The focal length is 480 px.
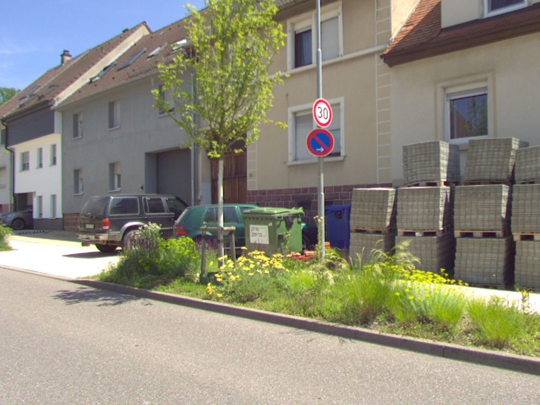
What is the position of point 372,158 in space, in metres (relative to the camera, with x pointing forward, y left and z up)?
(13.12, -2.81, 1.19)

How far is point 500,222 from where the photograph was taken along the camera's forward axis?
25.9 feet

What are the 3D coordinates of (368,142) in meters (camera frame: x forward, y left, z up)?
(13.21, -2.74, 1.63)

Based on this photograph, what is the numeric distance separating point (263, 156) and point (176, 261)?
7.75m

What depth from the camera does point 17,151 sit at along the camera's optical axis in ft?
104

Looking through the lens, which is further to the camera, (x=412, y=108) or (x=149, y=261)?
(x=412, y=108)

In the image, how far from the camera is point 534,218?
745 centimetres

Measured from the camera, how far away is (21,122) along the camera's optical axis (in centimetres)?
2981

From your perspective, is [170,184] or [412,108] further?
[170,184]

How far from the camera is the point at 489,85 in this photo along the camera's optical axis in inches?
430

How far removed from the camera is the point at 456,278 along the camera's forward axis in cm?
886

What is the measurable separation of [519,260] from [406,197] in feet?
8.19

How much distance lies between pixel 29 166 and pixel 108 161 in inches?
384

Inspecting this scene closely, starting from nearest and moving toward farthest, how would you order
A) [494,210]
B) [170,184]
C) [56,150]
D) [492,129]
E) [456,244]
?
1. [494,210]
2. [456,244]
3. [492,129]
4. [170,184]
5. [56,150]

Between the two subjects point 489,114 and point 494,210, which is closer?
point 494,210

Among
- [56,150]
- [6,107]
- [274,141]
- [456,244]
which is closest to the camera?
[456,244]

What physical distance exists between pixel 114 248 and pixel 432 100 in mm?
10540

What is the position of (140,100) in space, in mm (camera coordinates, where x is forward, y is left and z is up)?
(21180, 5566, 4297)

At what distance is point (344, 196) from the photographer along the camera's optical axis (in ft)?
45.0

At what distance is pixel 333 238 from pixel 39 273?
271 inches

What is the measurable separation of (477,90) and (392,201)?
13.2 feet

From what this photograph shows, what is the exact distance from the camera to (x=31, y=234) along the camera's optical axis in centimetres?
2685

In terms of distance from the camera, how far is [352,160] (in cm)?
1359
